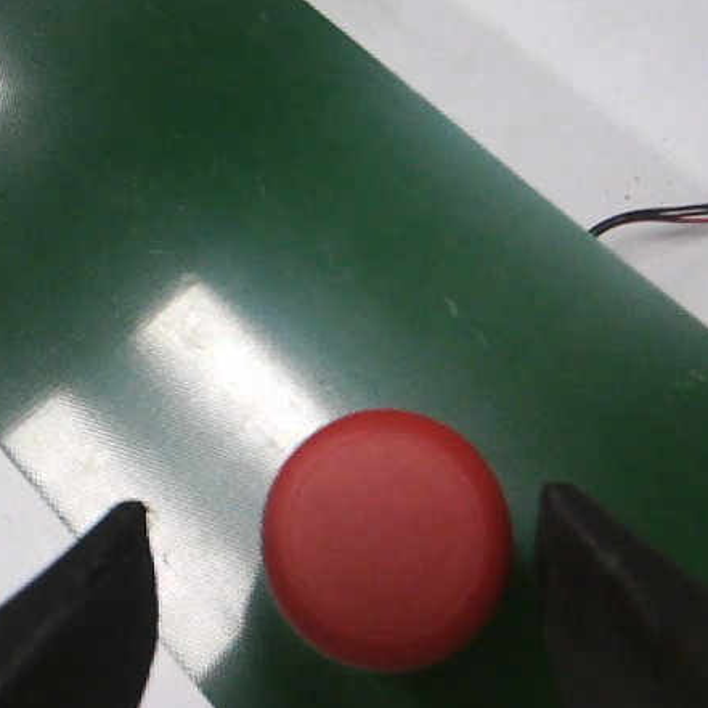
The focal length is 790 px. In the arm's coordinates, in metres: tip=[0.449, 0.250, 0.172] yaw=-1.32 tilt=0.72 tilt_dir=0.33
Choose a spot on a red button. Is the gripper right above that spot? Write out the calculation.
Red button: at (390, 537)
Where the gripper would land: (358, 555)
Offset right in the picture ≈ 0.005 m
Offset up in the picture ≈ 0.002 m
Picture right, in the arm's axes = (cos(yaw), sin(yaw)) = (cos(-1.32), sin(-1.32)) = (0.248, -0.969)
Picture up, in the arm's axes = (-sin(yaw), cos(yaw)) = (0.969, 0.248)
Move = offset right × picture right + offset up × picture up = 0.005 × (0.248, -0.969) + 0.002 × (0.969, 0.248) = (0.003, -0.004) m
Goal = tip + move = (0.449, 0.250) + (0.003, -0.004) = (0.452, 0.246) m
Distance to move = √(0.003² + (-0.004)²) = 0.005 m
Lined up (within 0.02 m)? 0.005 < 0.02, so yes
